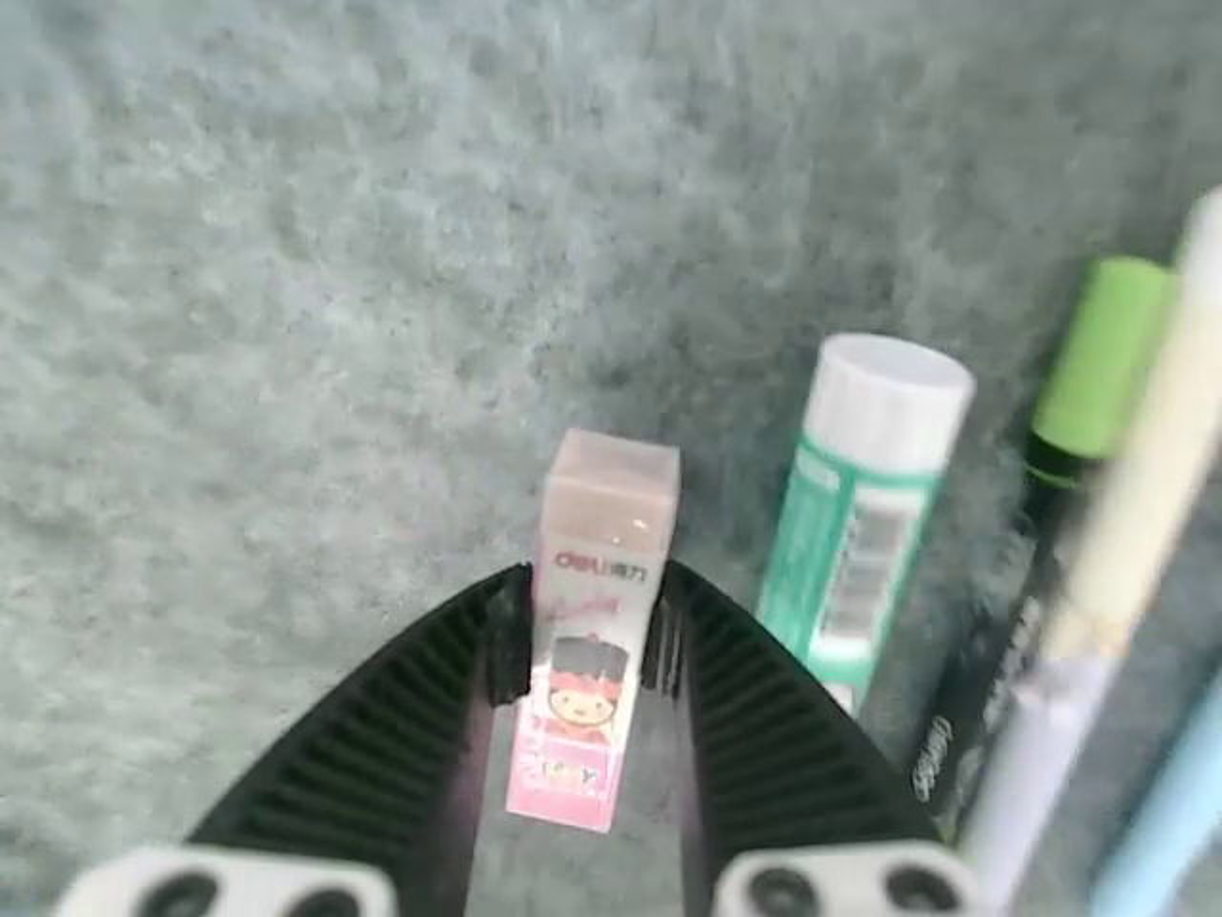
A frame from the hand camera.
- Can I get the width of the pink eraser? Answer in cm. Return JSON.
- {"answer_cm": 1.6}
- Report the depth value at the pink eraser. Answer in cm. Return JSON.
- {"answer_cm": 11.2}
